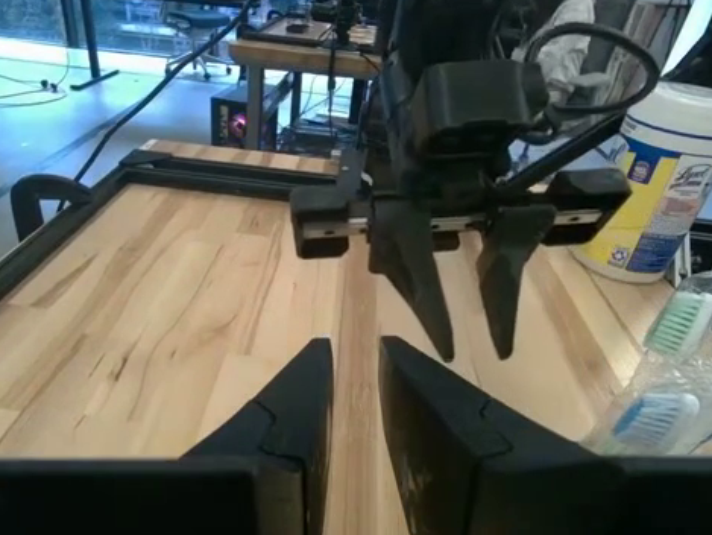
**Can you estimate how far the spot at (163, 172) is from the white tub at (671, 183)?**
0.638 m

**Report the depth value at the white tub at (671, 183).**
0.551 m

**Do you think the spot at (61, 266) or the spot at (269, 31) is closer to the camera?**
the spot at (61, 266)

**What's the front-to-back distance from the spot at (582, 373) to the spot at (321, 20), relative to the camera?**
1.447 m

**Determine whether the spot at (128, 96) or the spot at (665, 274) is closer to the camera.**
the spot at (665, 274)

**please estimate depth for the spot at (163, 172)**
0.700 m

